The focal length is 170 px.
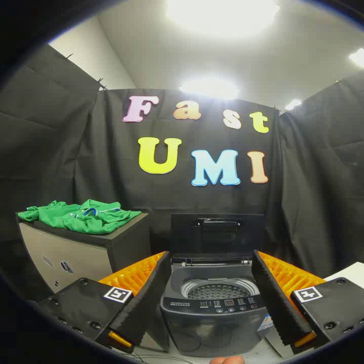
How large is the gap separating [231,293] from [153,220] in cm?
75.8

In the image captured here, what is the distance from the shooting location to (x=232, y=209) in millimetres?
1147

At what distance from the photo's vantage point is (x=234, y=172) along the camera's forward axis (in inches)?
47.18

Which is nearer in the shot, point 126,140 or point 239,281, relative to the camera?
point 239,281

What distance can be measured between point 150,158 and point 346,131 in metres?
1.378

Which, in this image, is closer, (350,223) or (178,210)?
(350,223)

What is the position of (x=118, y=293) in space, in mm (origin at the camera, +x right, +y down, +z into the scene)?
(-40, 69, 67)

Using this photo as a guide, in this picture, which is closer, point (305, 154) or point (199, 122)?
point (305, 154)

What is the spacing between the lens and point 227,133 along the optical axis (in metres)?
1.263

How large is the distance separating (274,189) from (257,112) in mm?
851

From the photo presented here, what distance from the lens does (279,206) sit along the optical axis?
1.128m

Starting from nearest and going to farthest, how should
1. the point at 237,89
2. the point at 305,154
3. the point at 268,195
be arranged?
the point at 305,154 < the point at 268,195 < the point at 237,89

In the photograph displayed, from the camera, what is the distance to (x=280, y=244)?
1.076 m

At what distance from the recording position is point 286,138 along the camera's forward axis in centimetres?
118.4

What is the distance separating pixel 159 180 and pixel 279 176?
0.942 m

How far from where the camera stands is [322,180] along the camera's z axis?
2.624ft

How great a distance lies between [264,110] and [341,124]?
33.21 inches

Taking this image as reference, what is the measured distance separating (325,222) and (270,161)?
0.731m

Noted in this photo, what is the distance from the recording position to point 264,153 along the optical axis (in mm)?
1250

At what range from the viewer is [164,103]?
1.314m

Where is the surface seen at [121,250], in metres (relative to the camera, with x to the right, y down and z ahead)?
(-0.146, 0.171, 0.331)

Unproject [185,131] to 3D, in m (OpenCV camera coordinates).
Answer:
(0.017, -0.465, 1.273)

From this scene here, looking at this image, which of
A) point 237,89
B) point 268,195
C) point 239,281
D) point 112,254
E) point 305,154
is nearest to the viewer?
point 112,254
